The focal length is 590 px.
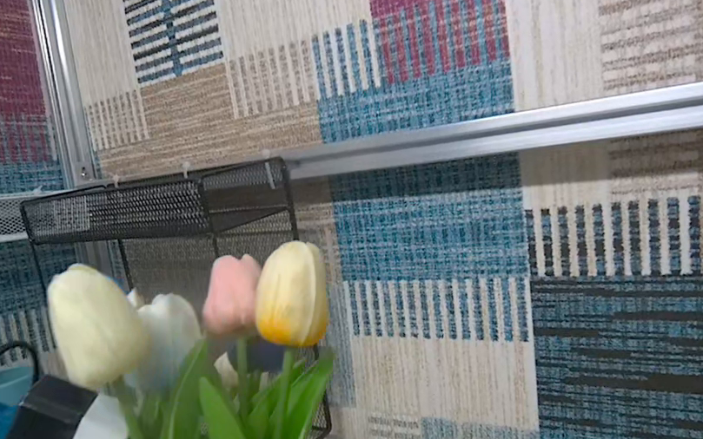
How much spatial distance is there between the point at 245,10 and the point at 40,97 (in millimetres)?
373

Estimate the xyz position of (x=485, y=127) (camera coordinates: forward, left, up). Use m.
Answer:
(0.506, -0.113, 0.070)

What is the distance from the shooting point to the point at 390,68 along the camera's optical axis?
1.971ft

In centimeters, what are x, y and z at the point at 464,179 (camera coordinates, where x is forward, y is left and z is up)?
(57.9, -11.0, 3.4)

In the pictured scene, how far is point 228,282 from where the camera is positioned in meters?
0.242

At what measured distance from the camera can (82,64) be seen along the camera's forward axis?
2.790 feet

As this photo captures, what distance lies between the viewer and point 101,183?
86.0 centimetres

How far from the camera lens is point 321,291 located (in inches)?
10.57

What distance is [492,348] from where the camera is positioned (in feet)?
1.921

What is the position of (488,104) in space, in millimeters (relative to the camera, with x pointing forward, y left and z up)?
(555, -127, 97)

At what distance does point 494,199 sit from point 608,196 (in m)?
0.101

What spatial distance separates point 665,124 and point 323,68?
34.2 cm

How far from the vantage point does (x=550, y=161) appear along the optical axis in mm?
534

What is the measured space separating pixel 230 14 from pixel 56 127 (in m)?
0.351

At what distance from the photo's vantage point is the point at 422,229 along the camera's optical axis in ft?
2.007

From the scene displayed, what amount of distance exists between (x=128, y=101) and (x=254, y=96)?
0.224m

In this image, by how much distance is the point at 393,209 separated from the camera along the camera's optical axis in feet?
2.056
